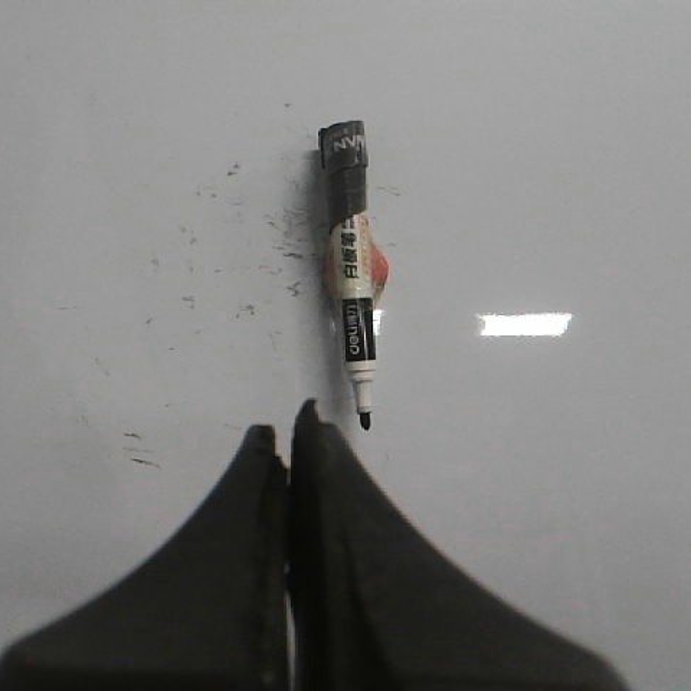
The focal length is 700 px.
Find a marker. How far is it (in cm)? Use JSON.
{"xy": [357, 265], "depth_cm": 31.1}
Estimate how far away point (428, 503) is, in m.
0.327
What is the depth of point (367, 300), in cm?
31.1
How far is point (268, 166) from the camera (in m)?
0.341
